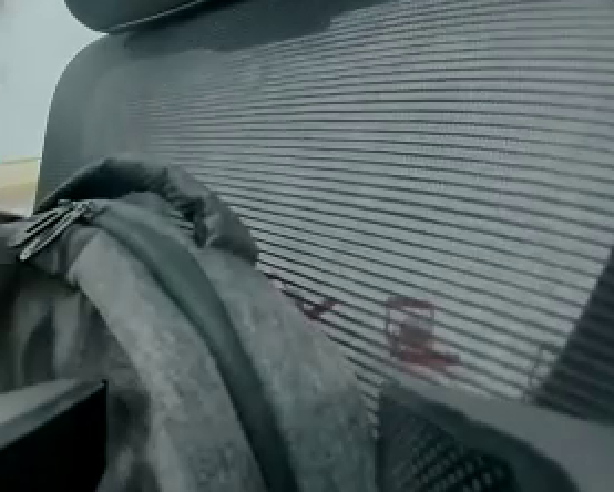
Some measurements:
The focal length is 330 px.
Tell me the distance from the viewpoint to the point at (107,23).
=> 231 millimeters.
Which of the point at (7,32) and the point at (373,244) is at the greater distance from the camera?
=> The point at (7,32).
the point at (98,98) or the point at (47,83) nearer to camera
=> The point at (98,98).
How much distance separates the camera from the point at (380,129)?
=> 149 millimeters.
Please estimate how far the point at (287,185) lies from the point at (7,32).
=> 3365 millimeters.
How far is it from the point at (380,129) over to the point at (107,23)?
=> 270 millimeters.
